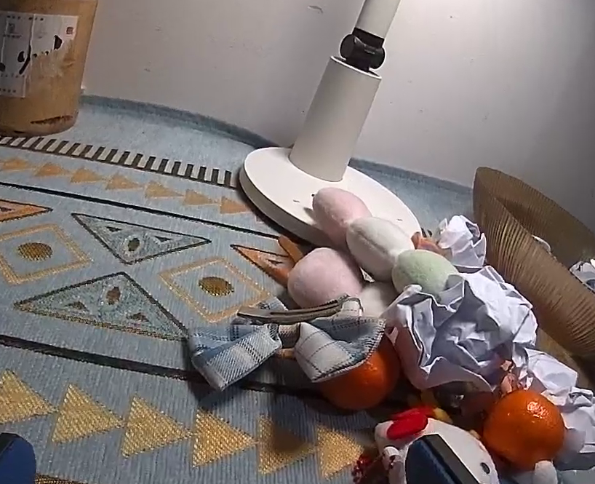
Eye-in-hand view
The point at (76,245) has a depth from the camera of 22 cm.
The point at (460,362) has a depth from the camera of 18 cm.
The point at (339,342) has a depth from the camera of 17 cm.
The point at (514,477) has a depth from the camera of 16 cm.
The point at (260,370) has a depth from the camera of 20 cm.
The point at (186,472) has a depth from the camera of 14 cm.
